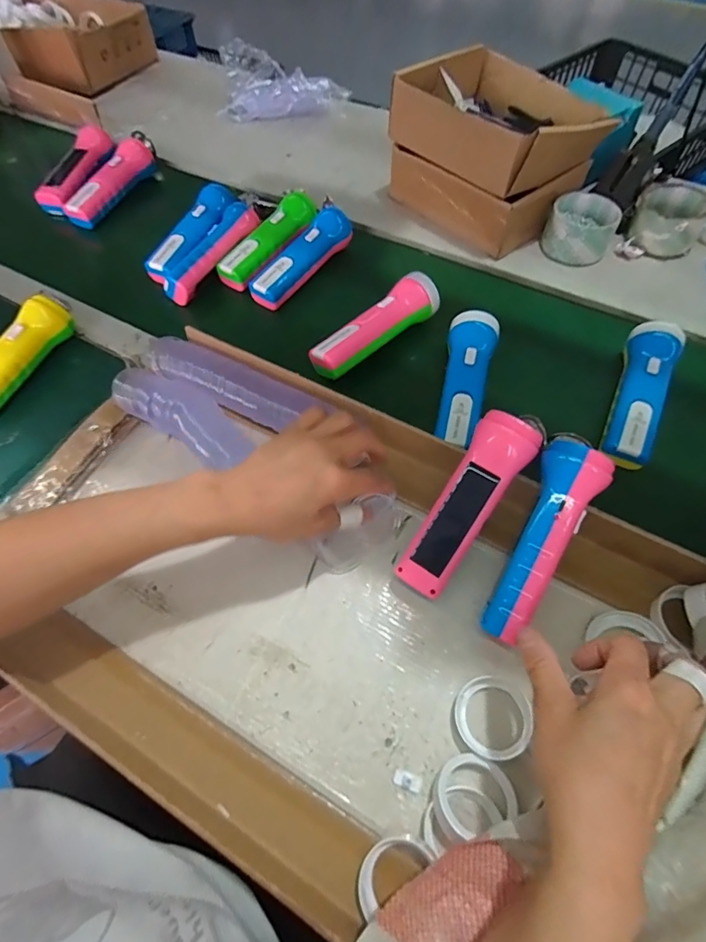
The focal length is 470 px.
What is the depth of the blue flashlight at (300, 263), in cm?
59.0
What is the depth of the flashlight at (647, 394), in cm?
48.1
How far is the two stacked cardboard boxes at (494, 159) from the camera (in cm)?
62.8
